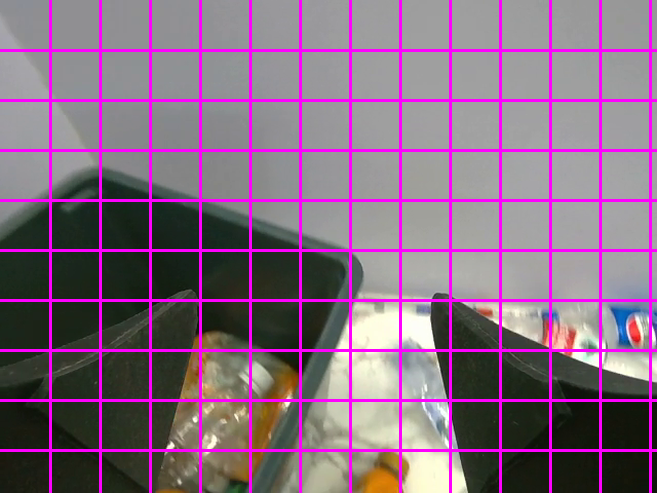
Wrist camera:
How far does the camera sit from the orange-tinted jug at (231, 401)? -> 38.4 centimeters
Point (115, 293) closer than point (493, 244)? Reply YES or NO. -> YES
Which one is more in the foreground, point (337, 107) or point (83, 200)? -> Point (83, 200)
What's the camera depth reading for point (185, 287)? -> 42.3 centimeters
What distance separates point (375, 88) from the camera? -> 38.9 centimeters
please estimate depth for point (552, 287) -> 60.1 centimeters
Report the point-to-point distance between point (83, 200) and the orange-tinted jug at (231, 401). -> 22.5 centimeters
